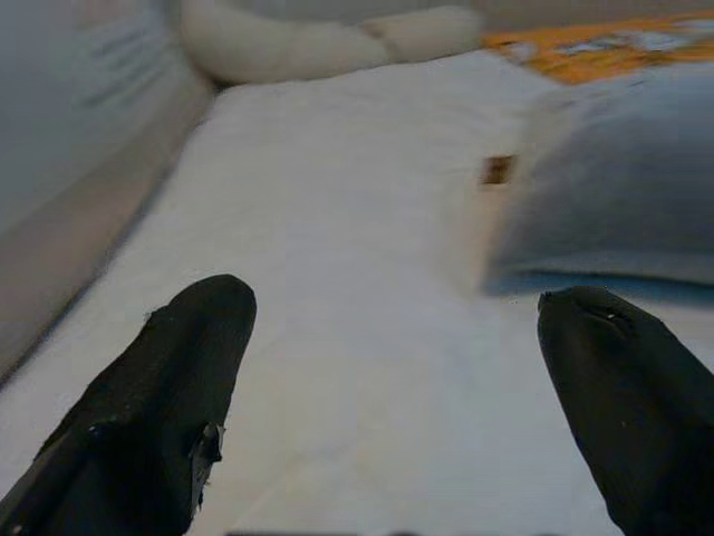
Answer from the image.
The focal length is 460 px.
Question: I need to know: is the point at [401, 161] over 100 centimeters from the camera? Return a boolean.
Answer: False

Question: i need the depth for the pillow seen at [614, 190]
Use centimeters.
Answer: 32 centimeters

Question: Where along the depth axis is the point at [200, 486], counting from the camera (centimeters)?
Answer: 7 centimeters

Question: In terms of depth, which comes first from the camera: the point at [345, 80] or the point at [540, 283]?
Answer: The point at [540, 283]

Question: What is the distance between the point at [224, 401] and the pillow seen at [614, 190], measured point to point (centimeters)?
Answer: 32 centimeters

Question: What's the depth of the point at [66, 315] in this frame (centimeters)?
Answer: 43 centimeters

Question: The point at [224, 401] is how far from the camera (centimeters)?
Answer: 8 centimeters

